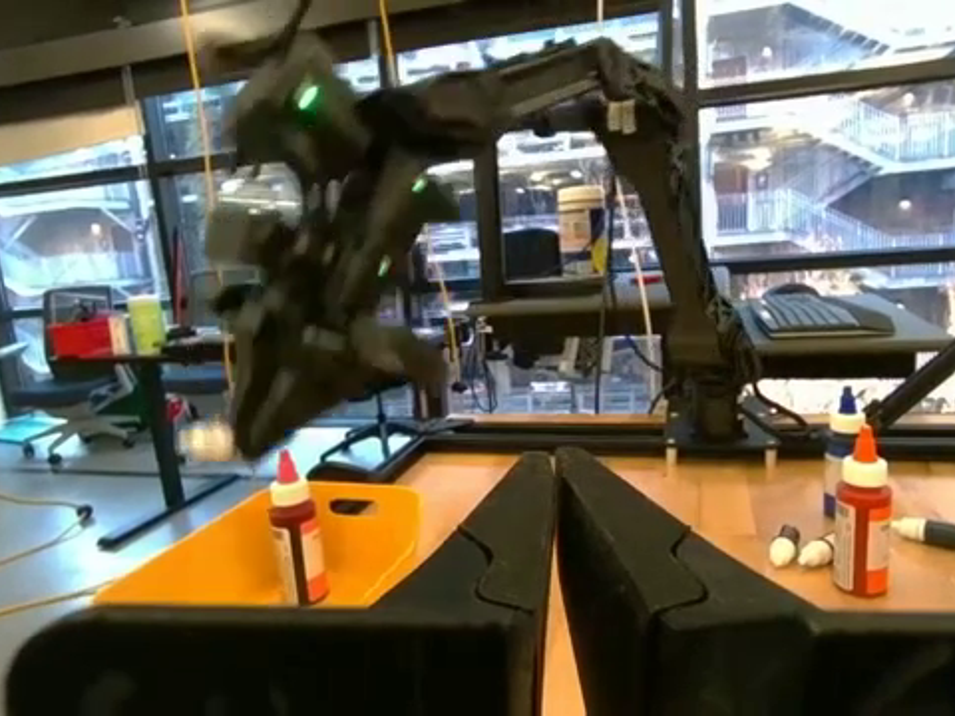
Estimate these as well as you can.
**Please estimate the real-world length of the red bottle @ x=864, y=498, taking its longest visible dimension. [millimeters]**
Looks like 119mm.

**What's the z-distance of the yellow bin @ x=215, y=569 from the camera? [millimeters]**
457mm or so.

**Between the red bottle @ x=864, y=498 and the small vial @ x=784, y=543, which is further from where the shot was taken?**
The small vial is more distant.

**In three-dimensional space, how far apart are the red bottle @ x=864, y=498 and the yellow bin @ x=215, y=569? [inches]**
About 17.9in.

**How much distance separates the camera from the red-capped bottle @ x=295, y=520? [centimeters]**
Estimated at 48.0cm.

